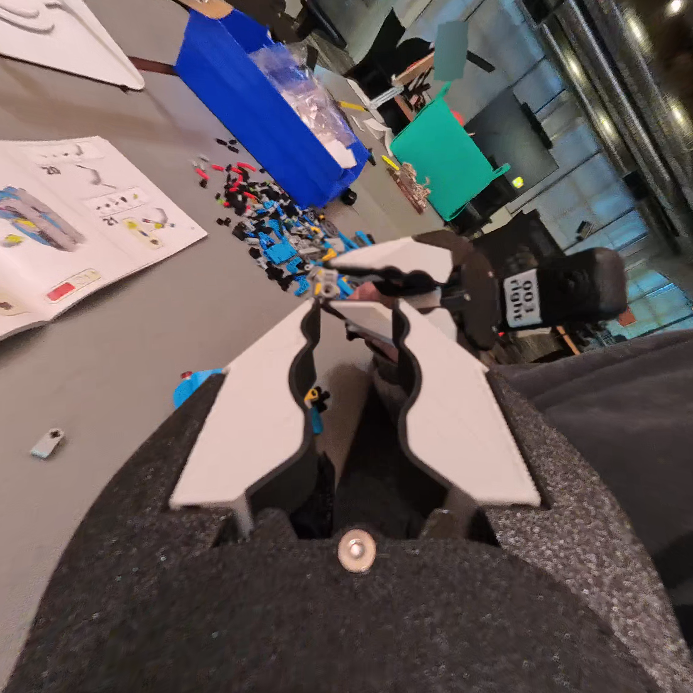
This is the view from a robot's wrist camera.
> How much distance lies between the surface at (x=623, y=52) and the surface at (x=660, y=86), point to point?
Roughly 581mm.
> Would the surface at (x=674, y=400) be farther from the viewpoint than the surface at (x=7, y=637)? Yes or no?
yes
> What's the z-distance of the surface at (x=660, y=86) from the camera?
Approximately 3449mm.
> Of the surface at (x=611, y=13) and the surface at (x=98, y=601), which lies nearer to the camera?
Closer: the surface at (x=98, y=601)
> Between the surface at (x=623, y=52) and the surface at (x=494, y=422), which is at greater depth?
The surface at (x=623, y=52) is further.
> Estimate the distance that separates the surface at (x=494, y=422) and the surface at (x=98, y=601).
About 78mm apart.
